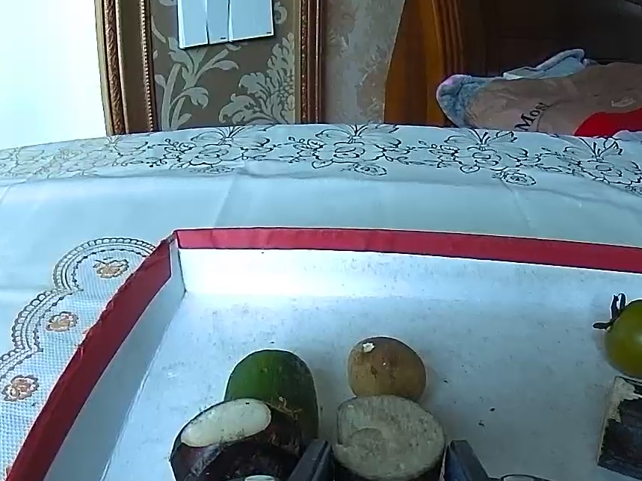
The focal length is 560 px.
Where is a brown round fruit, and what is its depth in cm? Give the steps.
Position in the image: (386, 368)
Edge pixels: (348, 364), (426, 371)
Apparent span = √((426 - 348)² + (371 - 364)²) = 78 px
Physical span ≈ 2.9 cm
Depth = focal length · physical span / apparent span = 560 · 2.9 / 78 = 20.8 cm
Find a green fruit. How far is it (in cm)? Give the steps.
Position in the image: (273, 379)
Edge pixels: (236, 363), (318, 409)
Apparent span = √((318 - 236)² + (409 - 363)²) = 94 px
Physical span ≈ 3.3 cm
Depth = focal length · physical span / apparent span = 560 · 3.3 / 94 = 19.7 cm
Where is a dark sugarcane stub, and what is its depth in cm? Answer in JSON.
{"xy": [389, 465], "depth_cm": 15.1}
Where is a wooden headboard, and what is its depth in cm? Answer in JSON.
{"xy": [516, 2], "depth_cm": 120.8}
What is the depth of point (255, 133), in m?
0.50
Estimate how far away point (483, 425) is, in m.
0.21
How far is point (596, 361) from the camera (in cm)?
24.3
